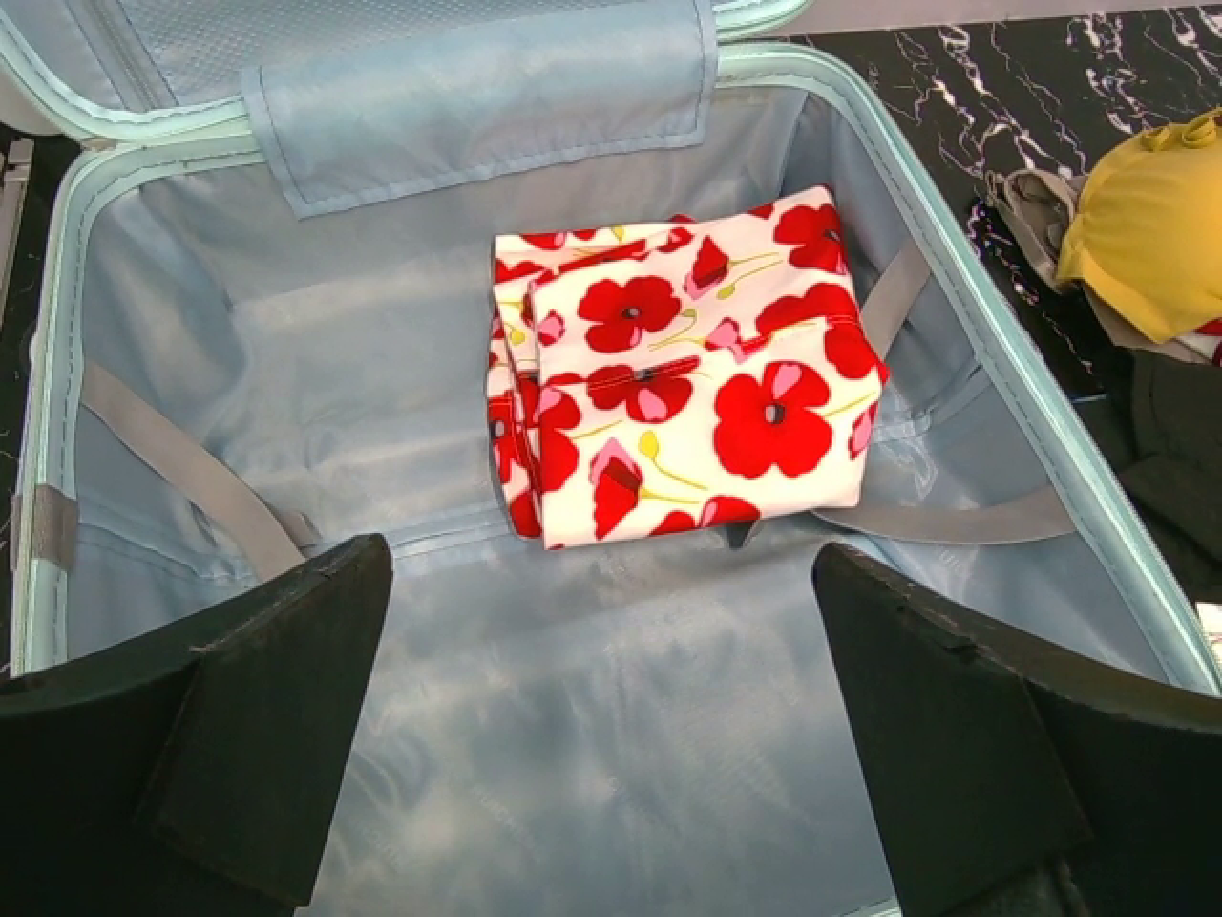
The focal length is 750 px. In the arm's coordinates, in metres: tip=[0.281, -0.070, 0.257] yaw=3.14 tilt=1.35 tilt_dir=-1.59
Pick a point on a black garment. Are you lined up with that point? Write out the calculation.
Black garment: at (1156, 425)
Spot straight below the gripper: (579, 727)
Gap right in the picture ≈ 0.299 m
Gap up in the picture ≈ 0.147 m
Picture right, in the arm's axes = (cos(yaw), sin(yaw)) = (cos(3.14), sin(3.14)) = (-1.000, 0.002)
Picture up, in the arm's axes = (-sin(yaw), cos(yaw)) = (-0.002, -1.000)
Move = gap right × picture right + gap up × picture up = 0.299 × (-1.000, 0.002) + 0.147 × (-0.002, -1.000) = (-0.299, -0.146) m
Goal = tip + move = (0.281, -0.070) + (-0.299, -0.146) = (-0.018, -0.216) m
Length of the move = √((-0.299)² + (-0.146)²) = 0.333 m
Lined up (within 0.02 m)? 0.333 ≥ 0.02, so no
